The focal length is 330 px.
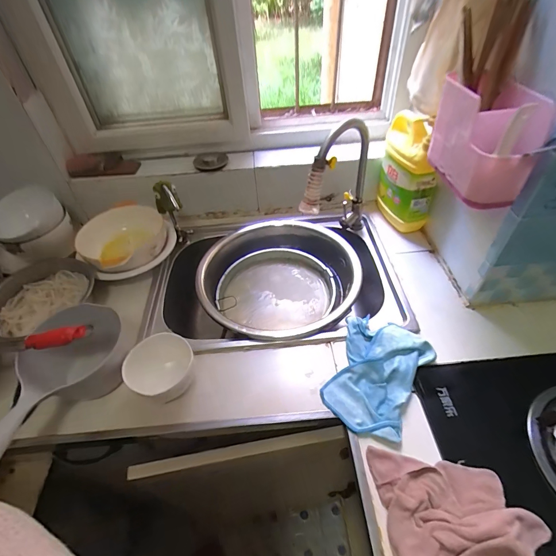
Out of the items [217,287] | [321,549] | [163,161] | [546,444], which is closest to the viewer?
[546,444]

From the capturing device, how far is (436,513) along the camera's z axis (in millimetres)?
399

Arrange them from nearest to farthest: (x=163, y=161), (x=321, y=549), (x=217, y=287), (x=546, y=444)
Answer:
(x=546, y=444)
(x=217, y=287)
(x=163, y=161)
(x=321, y=549)

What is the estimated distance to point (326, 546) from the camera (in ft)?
2.930

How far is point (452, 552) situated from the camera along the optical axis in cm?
37.4

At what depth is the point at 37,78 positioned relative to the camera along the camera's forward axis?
60.1 cm

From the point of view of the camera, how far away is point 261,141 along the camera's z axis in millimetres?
788

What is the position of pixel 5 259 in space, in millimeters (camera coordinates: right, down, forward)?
(-572, -38, 687)

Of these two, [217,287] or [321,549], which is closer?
[217,287]

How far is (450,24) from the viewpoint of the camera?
1.736 ft

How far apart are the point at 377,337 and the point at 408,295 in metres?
0.175

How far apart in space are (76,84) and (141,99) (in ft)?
0.509

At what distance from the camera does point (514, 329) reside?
593 millimetres

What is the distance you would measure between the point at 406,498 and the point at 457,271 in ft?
1.344

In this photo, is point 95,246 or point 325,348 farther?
point 95,246

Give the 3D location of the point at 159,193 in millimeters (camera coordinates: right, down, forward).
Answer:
(-228, -162, 632)

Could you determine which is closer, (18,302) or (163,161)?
(18,302)

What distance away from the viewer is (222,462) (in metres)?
0.525

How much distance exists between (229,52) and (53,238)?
1.811 ft

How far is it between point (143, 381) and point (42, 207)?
1.506 ft

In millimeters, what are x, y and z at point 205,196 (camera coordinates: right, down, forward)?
(-175, -197, 795)

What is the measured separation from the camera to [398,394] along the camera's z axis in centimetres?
49.9

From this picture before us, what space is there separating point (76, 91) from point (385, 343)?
2.439ft
